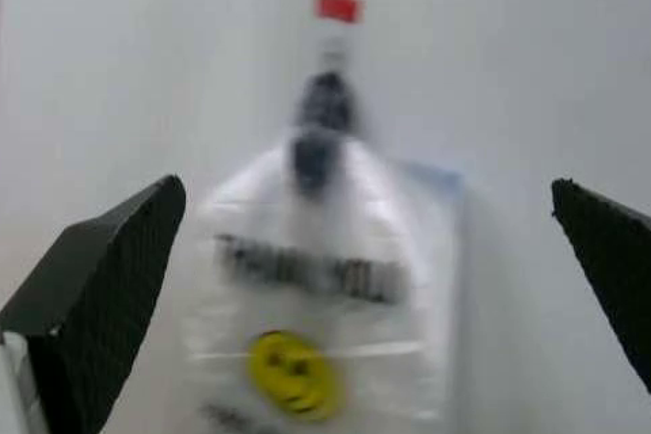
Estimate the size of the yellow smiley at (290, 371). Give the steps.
Physical span ≈ 11.3 cm
Opposite edges: (257, 338), (332, 414)
Span in the image = sqrt((332 - 257)^2 + (414 - 338)^2) = 107 px
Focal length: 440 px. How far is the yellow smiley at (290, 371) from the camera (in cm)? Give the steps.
Depth = focal length * physical span / span in the image = 440 * 11.3 / 107 = 46.5 cm
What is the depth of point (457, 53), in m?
0.461
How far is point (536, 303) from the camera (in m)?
0.415
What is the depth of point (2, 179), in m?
0.850
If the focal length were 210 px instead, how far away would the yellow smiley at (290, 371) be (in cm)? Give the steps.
Depth = focal length * physical span / span in the image = 210 * 11.3 / 107 = 22.2 cm
